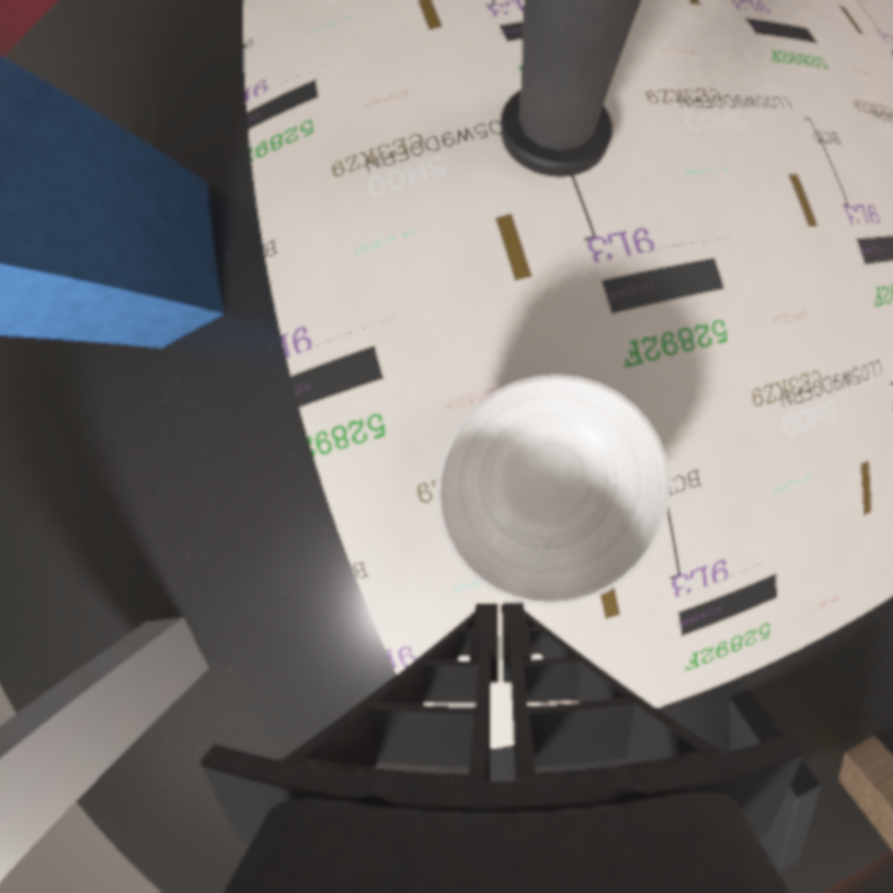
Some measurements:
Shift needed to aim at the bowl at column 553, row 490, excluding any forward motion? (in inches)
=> right: 1.6 inches; up: 0.2 inches
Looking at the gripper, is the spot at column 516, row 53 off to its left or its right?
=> right
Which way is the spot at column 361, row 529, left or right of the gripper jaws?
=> left
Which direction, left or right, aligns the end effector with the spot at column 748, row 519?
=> right
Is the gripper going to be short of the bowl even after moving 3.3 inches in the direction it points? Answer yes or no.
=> yes
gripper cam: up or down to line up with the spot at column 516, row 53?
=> up
